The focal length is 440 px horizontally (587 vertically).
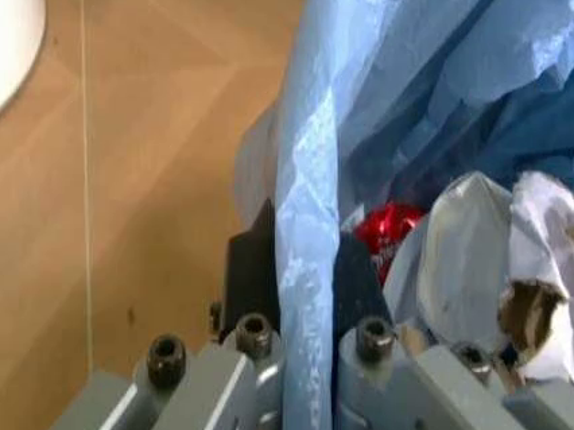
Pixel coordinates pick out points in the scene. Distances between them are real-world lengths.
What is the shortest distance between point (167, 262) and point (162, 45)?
0.775ft

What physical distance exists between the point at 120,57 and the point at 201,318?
28.6 centimetres

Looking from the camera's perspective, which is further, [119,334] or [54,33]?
[54,33]

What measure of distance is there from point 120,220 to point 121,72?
159 mm

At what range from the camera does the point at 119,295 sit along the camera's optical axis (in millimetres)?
428

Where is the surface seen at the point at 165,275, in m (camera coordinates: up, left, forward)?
(-0.047, 0.128, 0.446)

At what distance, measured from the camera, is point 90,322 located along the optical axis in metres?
0.410

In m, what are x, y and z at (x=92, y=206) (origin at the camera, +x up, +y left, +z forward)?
(0.007, 0.215, 0.466)

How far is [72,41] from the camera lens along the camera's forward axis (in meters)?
0.541

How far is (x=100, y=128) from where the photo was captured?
503 mm

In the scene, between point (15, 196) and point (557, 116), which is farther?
point (15, 196)

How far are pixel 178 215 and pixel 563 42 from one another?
0.385 meters

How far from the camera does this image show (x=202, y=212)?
1.598 feet

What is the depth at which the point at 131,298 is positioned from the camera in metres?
0.428

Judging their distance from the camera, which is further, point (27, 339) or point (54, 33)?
point (54, 33)

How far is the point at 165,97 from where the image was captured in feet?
1.757

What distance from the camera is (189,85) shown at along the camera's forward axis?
549 mm

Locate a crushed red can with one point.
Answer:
[388,227]
